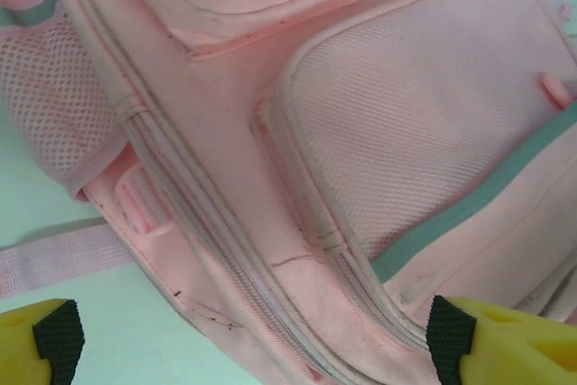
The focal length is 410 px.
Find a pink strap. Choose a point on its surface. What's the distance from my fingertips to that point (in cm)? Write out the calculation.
Where the fingertips would meet: pixel (255, 318), depth ≈ 9.4 cm
Pink strap: pixel (6, 272), depth ≈ 21.5 cm
Forward = object depth - fingertip depth = 21.5 - 9.4 = 12.1 cm
Right of the fingertips ≈ -13.1 cm
Down from the fingertips ≈ 2.1 cm
Straight-line distance = √(forward² + right² + down²) = √(12.1² + (-13.1)² + 2.1²) = 18.0 cm
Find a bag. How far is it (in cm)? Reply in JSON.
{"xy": [315, 119], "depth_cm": 16.3}
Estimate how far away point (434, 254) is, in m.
0.165
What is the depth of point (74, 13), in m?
0.154
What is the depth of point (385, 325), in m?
0.157
